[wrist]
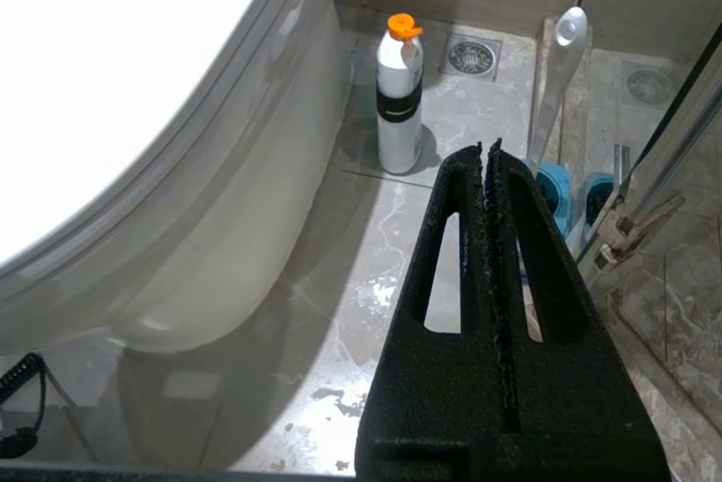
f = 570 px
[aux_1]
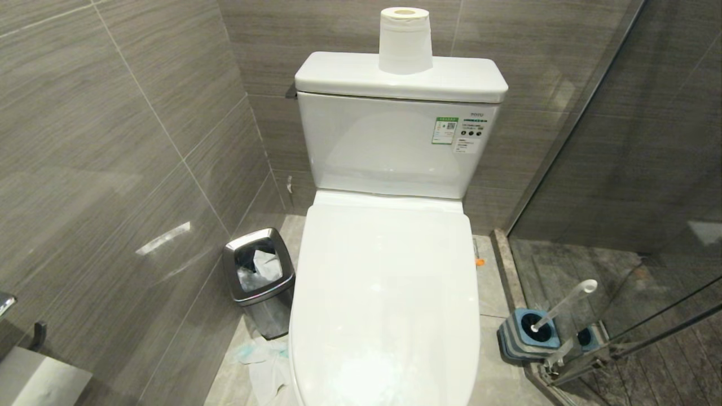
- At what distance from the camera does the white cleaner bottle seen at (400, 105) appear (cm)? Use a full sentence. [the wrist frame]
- The estimated depth of the white cleaner bottle seen at (400, 105) from the camera is 65.4 cm.
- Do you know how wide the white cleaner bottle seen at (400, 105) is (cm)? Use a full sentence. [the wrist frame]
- To grasp the white cleaner bottle seen at (400, 105), the gripper must open about 5.2 cm.
